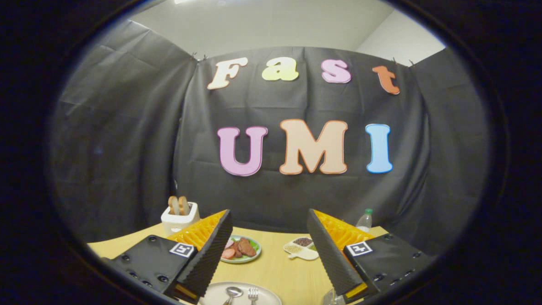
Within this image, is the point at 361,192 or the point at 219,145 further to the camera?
the point at 219,145

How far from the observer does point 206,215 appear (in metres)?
0.805

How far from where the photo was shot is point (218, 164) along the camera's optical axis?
0.823 meters

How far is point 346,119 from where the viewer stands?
718mm

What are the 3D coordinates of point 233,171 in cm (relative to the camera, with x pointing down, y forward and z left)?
(12.2, 80.0, 20.4)

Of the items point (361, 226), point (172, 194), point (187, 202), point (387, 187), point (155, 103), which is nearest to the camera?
point (361, 226)

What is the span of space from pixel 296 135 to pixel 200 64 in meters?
1.086

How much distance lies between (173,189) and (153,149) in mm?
348

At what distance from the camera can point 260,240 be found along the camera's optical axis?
0.563m

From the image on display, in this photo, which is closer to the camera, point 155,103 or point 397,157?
point 397,157

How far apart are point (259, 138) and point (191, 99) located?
24.99 inches

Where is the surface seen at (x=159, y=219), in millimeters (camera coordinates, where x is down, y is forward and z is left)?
(524, 719, 772)

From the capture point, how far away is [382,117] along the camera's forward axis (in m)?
0.666

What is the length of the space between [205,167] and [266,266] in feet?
2.268

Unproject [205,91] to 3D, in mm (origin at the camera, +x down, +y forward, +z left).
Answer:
(-496, 915, 468)

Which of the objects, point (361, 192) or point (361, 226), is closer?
point (361, 226)

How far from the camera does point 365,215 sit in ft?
1.428

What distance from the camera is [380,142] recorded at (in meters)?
0.654

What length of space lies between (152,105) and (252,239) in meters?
1.071

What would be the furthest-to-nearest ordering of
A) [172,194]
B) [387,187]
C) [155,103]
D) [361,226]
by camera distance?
[172,194], [155,103], [387,187], [361,226]

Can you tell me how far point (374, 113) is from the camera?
26.79 inches

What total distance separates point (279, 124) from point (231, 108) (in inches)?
12.60

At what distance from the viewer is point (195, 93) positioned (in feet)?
3.040
